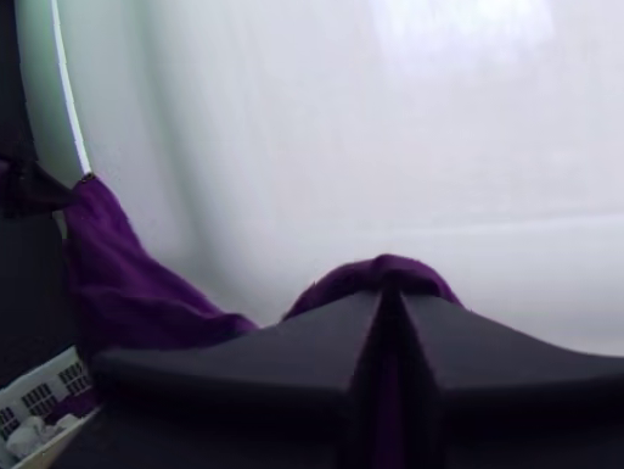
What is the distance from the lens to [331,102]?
0.503 meters

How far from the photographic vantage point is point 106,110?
87.7 cm

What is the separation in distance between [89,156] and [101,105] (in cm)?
19.5

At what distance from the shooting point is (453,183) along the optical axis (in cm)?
44.6

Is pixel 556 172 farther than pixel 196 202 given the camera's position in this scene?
No

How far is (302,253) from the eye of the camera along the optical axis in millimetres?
636

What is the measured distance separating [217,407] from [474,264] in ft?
1.546

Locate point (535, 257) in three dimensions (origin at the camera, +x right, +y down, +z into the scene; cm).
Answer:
(24.5, 3.1, 41.6)

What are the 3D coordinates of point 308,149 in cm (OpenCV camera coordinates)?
(-0.6, -11.3, 55.3)

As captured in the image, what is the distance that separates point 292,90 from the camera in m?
0.533

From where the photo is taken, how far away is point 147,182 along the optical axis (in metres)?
0.854

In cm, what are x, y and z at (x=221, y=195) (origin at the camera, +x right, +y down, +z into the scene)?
(-15.5, -6.3, 70.5)

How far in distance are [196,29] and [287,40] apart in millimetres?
200

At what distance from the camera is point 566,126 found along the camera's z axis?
1.129 ft

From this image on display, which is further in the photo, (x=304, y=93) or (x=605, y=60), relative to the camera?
(x=304, y=93)

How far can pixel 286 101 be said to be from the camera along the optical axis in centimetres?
54.5

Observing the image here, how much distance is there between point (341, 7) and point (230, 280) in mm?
528

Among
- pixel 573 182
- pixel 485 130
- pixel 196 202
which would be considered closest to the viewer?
pixel 573 182

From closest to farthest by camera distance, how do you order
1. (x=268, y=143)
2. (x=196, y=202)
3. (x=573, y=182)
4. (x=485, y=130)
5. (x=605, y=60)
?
1. (x=605, y=60)
2. (x=573, y=182)
3. (x=485, y=130)
4. (x=268, y=143)
5. (x=196, y=202)

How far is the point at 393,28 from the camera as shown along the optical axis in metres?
0.415

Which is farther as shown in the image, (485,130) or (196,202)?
(196,202)

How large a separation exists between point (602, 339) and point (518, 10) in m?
0.385

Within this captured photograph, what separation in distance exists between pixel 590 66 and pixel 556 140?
0.277 ft
